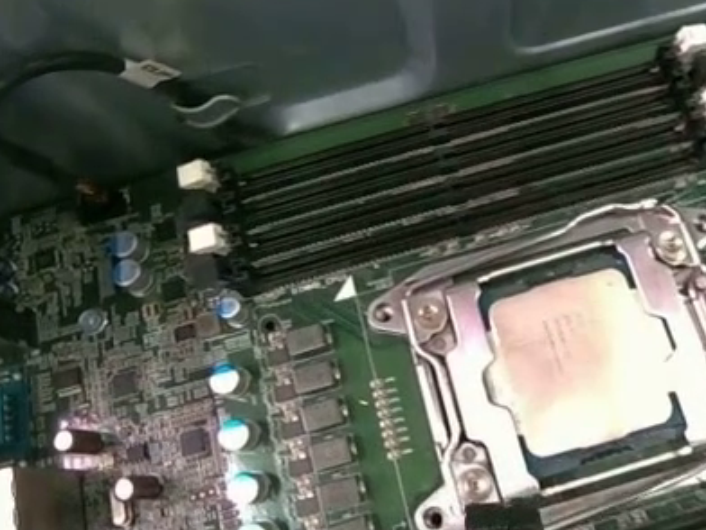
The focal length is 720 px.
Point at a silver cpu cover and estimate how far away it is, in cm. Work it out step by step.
Position in the image: (586, 356)
Edges: (533, 237), (598, 494)
Size in the image = √((598 − 533)² + (494 − 237)²) = 265 px
Physical size ≈ 7.0 cm
Distance from the camera = focal length × physical size / size in the image = 720 × 7.0 / 265 = 19.0 cm
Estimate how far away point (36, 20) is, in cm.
15.5
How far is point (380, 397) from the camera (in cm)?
19.3
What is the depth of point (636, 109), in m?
0.211
